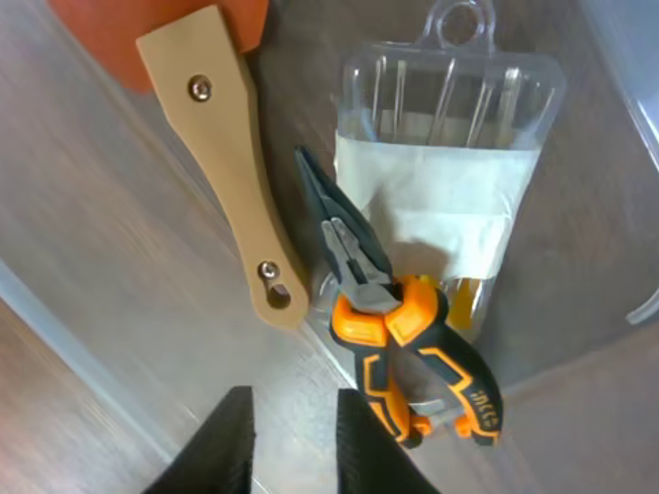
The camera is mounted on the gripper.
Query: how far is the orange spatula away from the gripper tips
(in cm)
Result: 13.6
